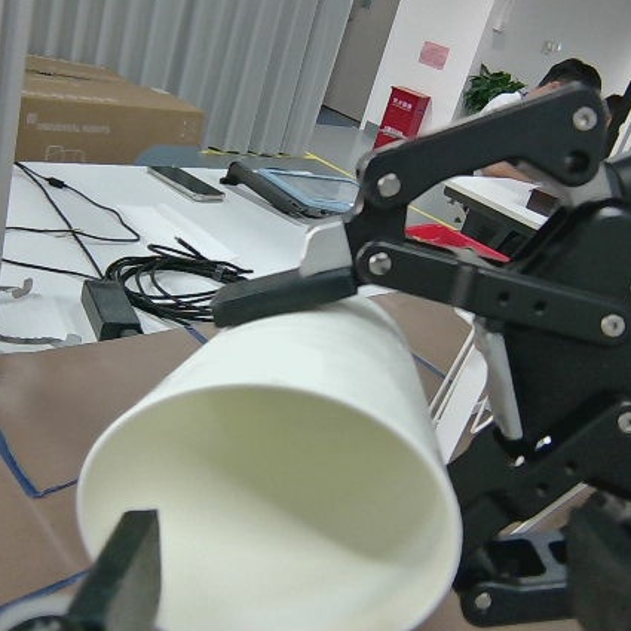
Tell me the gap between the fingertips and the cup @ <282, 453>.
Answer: About 0.026 m
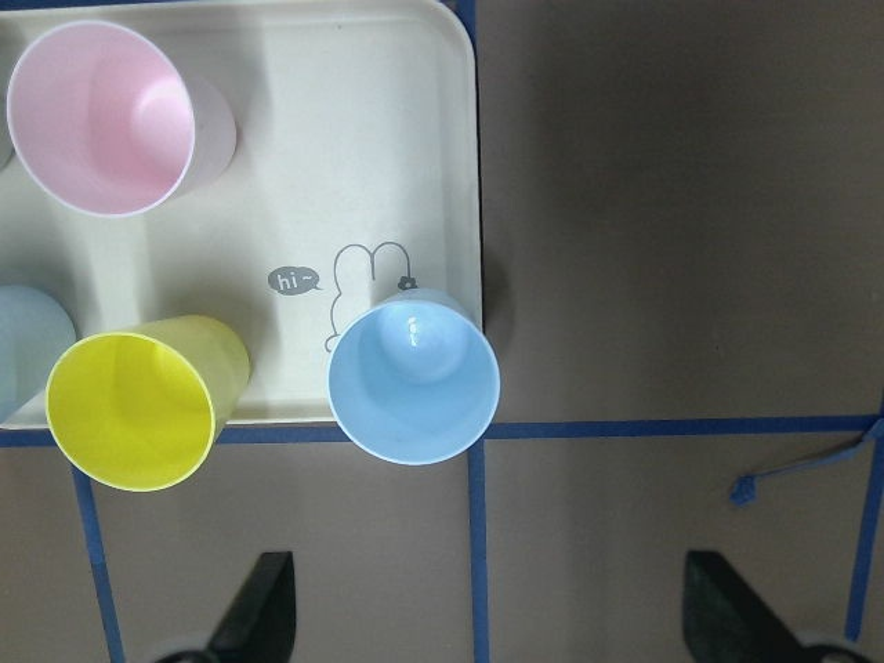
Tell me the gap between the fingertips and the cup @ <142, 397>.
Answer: About 0.247 m
